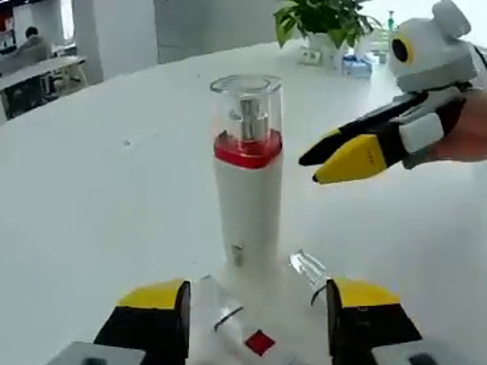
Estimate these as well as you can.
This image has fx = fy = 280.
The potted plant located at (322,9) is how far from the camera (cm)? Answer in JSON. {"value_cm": 89.6}
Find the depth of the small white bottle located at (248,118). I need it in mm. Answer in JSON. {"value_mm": 163}
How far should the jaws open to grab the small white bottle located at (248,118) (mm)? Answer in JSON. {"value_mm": 43}
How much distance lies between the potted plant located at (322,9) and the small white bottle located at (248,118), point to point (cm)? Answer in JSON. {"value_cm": 92.8}
